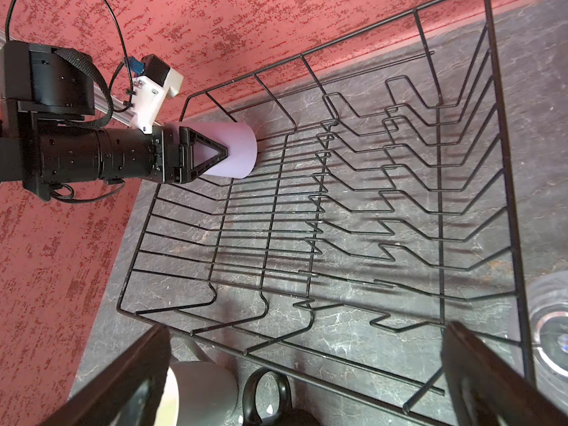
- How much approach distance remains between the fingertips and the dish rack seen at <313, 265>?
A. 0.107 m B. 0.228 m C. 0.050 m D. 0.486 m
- B
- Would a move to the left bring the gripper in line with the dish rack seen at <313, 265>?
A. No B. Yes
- A
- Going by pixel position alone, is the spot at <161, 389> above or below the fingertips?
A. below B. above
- A
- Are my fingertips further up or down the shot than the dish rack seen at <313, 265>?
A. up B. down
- B
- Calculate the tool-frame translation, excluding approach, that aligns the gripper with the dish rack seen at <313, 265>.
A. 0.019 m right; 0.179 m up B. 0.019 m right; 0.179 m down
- B
